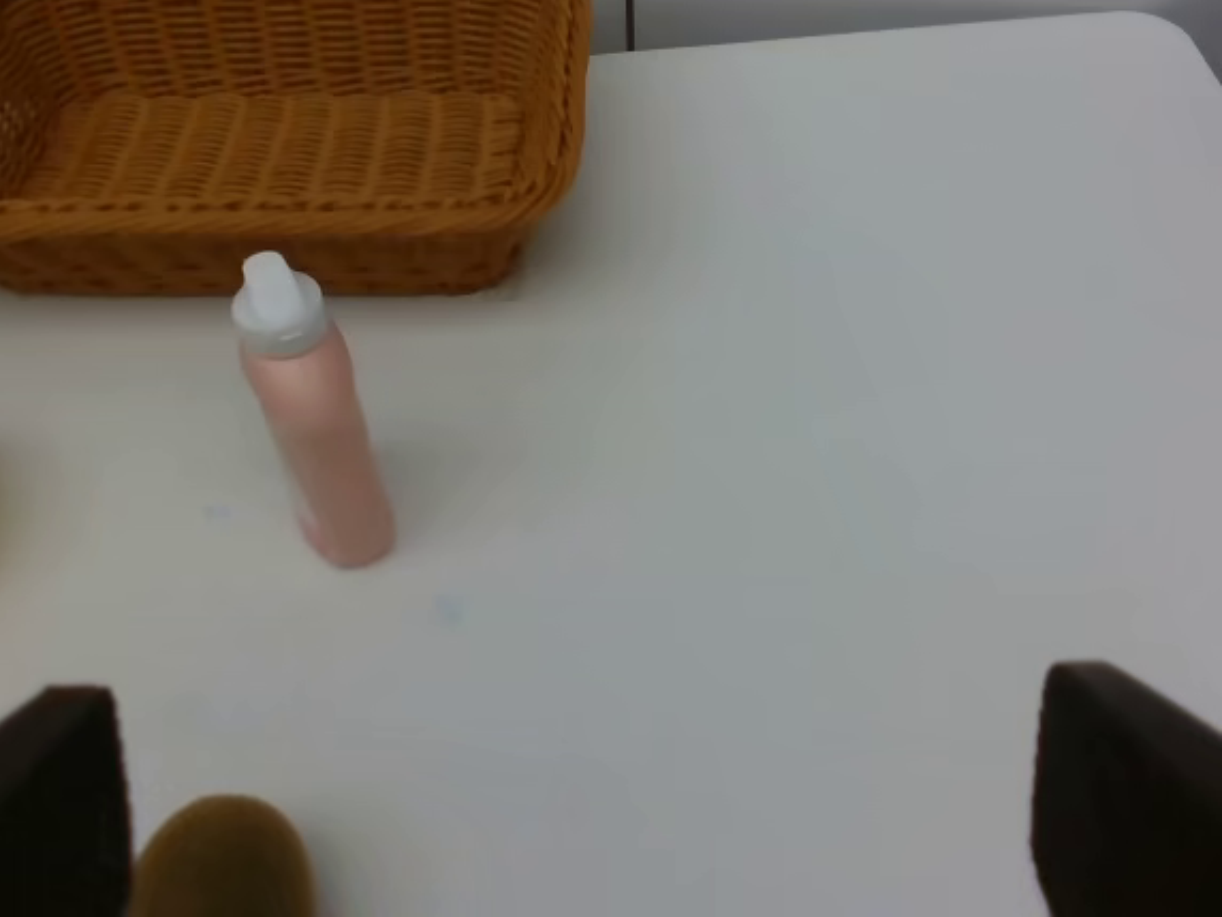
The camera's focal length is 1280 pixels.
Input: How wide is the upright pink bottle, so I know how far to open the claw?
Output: 1.2 inches.
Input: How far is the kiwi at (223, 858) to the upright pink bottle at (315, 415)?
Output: 5.2 inches.
